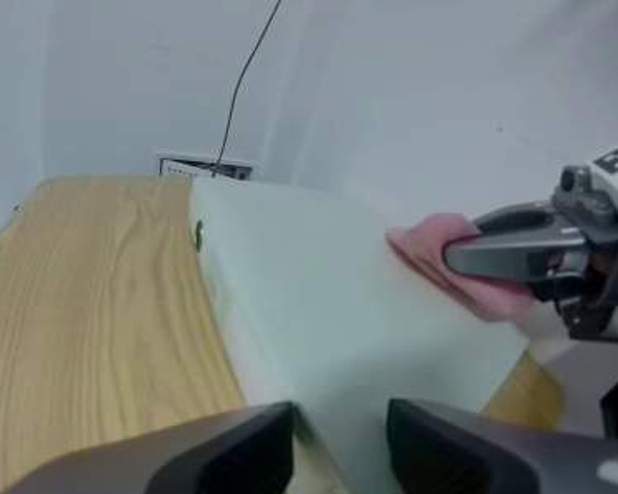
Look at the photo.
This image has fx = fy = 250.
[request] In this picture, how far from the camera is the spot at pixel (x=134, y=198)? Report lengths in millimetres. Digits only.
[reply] 328
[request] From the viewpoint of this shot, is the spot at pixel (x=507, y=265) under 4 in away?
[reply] No.
